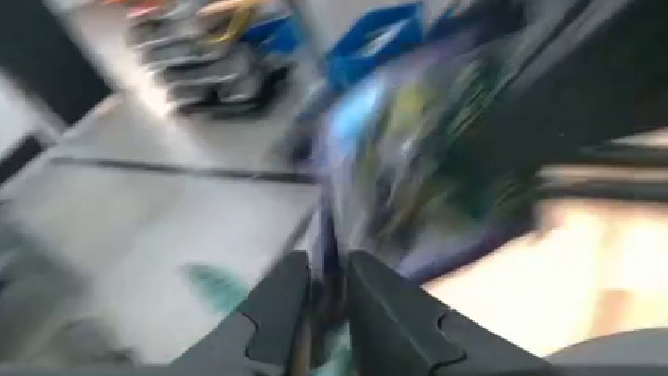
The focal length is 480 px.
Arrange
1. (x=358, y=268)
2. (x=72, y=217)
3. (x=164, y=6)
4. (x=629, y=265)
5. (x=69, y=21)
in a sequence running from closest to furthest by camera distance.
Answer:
1. (x=358, y=268)
2. (x=629, y=265)
3. (x=164, y=6)
4. (x=72, y=217)
5. (x=69, y=21)

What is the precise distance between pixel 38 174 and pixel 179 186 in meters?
2.170

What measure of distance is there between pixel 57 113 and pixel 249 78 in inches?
82.62

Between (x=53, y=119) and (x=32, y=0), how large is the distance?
96.8 centimetres

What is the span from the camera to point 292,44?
3.477 m

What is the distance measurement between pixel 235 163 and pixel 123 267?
0.871 meters

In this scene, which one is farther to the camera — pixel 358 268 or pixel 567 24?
pixel 567 24

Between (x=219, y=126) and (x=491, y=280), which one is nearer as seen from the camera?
(x=491, y=280)

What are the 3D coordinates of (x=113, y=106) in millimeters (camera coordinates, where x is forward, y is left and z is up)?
(4523, 2197, 819)

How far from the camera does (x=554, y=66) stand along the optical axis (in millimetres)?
126

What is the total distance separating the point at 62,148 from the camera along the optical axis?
4301mm

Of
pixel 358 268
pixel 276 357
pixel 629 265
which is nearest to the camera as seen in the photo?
pixel 276 357

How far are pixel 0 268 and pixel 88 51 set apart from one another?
91.84 inches

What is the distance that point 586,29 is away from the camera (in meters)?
0.131

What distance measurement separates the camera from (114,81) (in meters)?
4.232

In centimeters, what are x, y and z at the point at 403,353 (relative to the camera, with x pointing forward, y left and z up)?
(7.1, -1.0, -2.4)

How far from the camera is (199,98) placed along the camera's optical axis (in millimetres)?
3288

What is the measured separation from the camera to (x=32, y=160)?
403.4cm

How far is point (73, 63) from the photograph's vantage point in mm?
3946

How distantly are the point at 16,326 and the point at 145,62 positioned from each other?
1.903m

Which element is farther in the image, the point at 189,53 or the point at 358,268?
the point at 189,53

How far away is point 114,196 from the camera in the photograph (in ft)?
10.342

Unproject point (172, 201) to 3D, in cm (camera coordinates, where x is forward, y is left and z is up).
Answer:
(280.4, 98.8, -8.0)
